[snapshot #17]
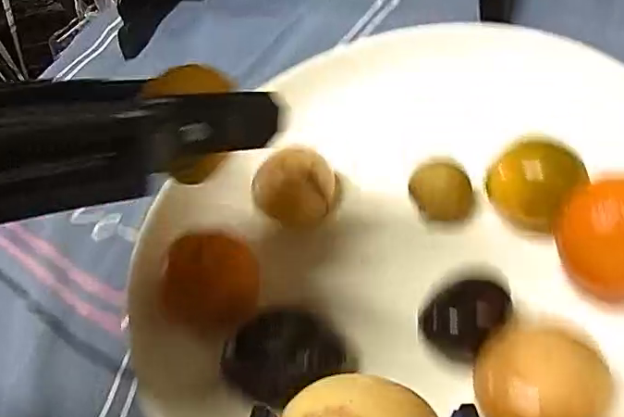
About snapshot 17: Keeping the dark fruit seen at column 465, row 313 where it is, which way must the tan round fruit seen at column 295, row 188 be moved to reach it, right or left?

right

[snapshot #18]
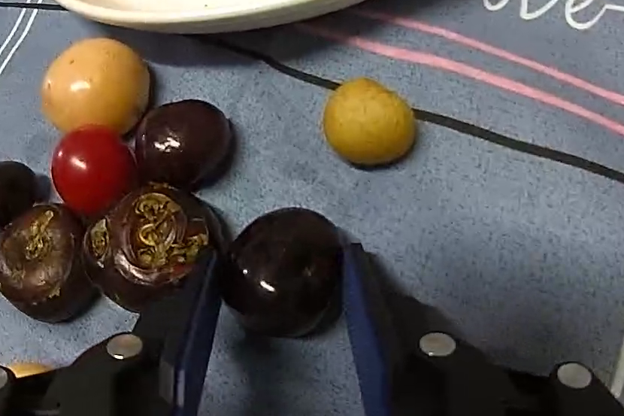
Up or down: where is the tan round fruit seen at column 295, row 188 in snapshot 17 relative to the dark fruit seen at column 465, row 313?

up

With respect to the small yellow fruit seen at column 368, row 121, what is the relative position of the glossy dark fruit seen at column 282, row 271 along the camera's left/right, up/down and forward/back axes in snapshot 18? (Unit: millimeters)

left: 25 mm, down: 38 mm, back: 19 mm

